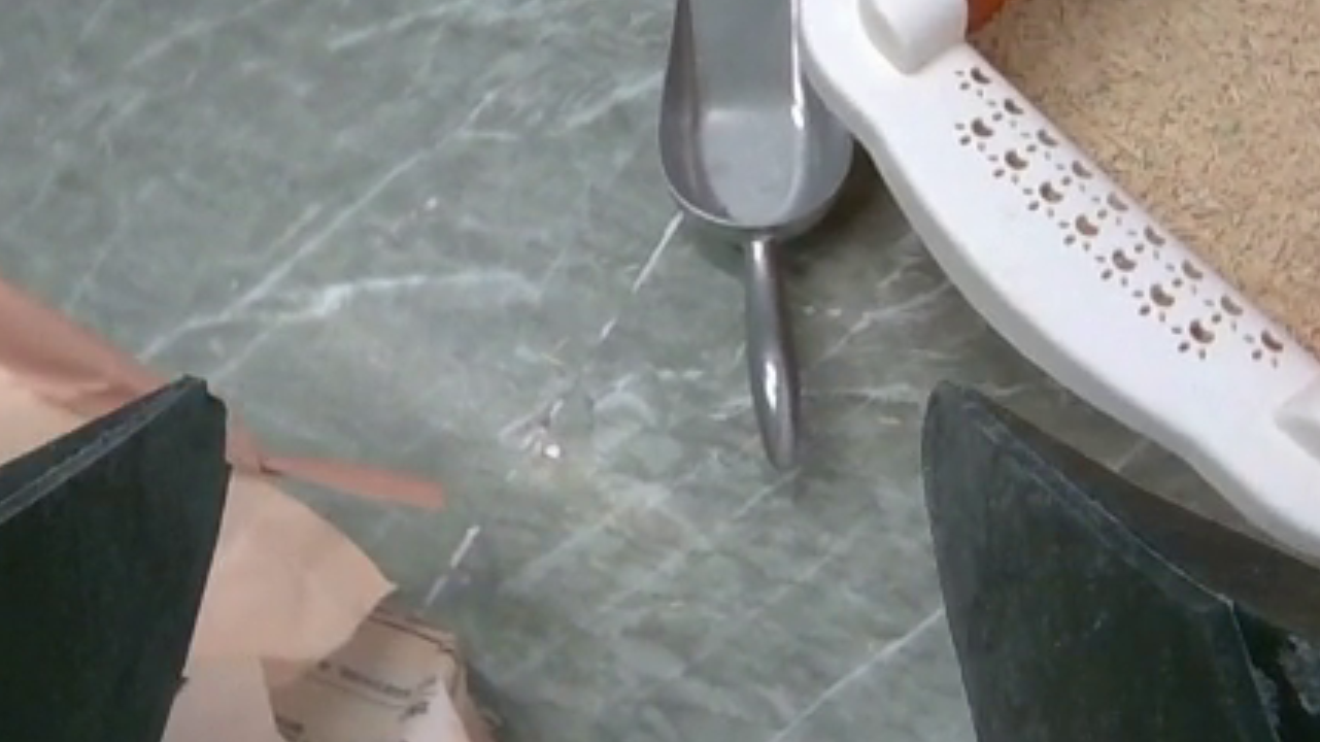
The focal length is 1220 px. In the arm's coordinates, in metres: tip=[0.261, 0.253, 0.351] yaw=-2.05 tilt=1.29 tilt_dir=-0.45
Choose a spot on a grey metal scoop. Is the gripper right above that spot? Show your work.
Grey metal scoop: at (752, 149)
Where the gripper would land: (715, 660)
Error right in the image ~ 0.023 m
Error up in the image ~ 0.215 m
Image right, in the arm's axes = (cos(yaw), sin(yaw)) = (cos(-2.05), sin(-2.05)) = (-0.461, -0.887)
Image up, in the arm's axes = (-sin(yaw), cos(yaw)) = (0.887, -0.461)
Move = error right * image right + error up * image up = 0.023 * (-0.461, -0.887) + 0.215 * (0.887, -0.461) = (0.180, -0.120) m
Target = tip + move = (0.261, 0.253) + (0.180, -0.120) = (0.441, 0.133) m
Distance to move = sqrt(0.180**2 + (-0.120)**2) = 0.216 m
Lined up (within 0.02 m)? 0.216 >= 0.02, so no
